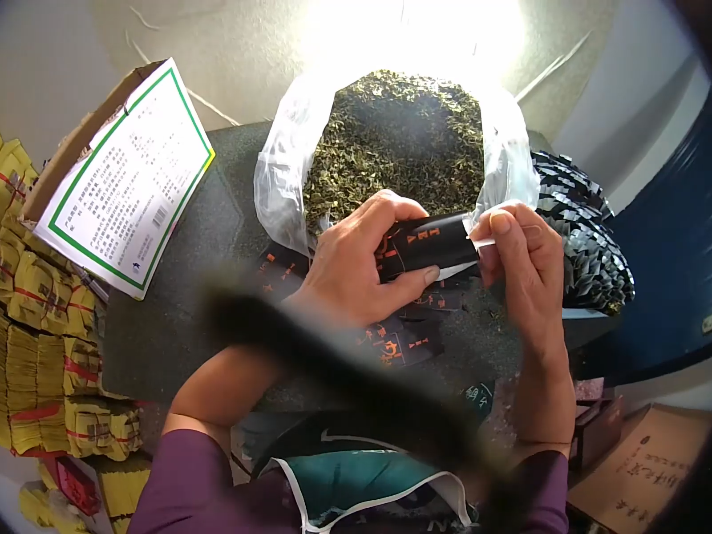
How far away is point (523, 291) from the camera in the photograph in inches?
6.70

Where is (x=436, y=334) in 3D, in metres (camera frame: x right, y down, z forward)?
(0.119, 0.098, 0.380)

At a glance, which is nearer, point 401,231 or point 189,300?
point 401,231

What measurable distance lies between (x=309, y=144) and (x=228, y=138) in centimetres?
33.7

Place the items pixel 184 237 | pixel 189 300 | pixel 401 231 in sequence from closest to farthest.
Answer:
1. pixel 401 231
2. pixel 189 300
3. pixel 184 237

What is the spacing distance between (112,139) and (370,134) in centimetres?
38.2

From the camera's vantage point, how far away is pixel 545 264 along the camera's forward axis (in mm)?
164

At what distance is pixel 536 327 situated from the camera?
175 mm

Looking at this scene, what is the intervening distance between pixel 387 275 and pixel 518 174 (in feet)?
0.788

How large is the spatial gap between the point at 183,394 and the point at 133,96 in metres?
0.398

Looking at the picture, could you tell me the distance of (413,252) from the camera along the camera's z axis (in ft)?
0.705

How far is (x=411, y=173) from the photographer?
1.302 ft

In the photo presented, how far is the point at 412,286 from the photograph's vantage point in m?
0.207

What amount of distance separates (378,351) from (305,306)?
0.181 meters

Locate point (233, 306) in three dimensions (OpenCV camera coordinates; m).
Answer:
(-0.181, 0.060, 0.375)

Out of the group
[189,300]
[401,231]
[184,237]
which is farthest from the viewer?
[184,237]

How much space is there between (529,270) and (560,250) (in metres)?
0.033

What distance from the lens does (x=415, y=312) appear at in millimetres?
391

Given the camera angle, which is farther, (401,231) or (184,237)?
(184,237)

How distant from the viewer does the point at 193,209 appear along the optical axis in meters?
0.449

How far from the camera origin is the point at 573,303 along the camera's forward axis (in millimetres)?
293

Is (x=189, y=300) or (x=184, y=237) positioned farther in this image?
(x=184, y=237)

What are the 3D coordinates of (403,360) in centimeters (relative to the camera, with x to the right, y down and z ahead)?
(6.9, 13.2, 36.6)
